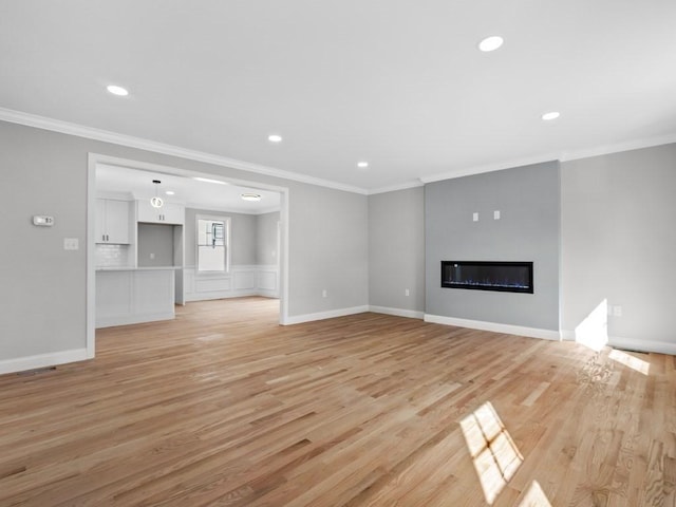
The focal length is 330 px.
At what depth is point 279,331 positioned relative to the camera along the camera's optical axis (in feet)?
17.0

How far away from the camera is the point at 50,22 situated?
2.01m

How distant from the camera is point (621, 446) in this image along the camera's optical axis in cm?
198

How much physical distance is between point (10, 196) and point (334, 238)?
4.50 meters

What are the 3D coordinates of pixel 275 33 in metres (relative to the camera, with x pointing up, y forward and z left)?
(1.40, 2.10, 0.40)

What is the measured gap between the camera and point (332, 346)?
165 inches

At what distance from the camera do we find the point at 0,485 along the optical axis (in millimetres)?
1642

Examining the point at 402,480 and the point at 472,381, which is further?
the point at 472,381

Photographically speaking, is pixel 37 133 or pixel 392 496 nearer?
pixel 392 496

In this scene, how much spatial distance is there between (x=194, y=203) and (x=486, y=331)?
766 cm

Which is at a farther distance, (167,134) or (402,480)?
(167,134)

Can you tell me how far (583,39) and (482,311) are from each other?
12.8 feet

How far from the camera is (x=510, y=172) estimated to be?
4992mm

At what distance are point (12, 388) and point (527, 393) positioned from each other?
445 centimetres

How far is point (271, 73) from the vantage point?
2561mm

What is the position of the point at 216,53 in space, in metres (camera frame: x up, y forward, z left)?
(1.40, 2.31, 0.85)

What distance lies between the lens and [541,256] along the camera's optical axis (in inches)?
185

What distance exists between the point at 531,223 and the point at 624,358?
1.98m

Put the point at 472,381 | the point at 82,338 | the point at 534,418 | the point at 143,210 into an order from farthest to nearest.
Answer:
the point at 143,210 > the point at 82,338 > the point at 472,381 > the point at 534,418

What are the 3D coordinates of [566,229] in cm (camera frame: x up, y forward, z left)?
(33, 458, -317)

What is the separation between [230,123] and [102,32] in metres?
1.47

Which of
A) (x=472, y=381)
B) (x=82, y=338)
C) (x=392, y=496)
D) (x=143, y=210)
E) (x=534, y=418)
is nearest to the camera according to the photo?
(x=392, y=496)

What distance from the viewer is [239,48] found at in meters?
2.26
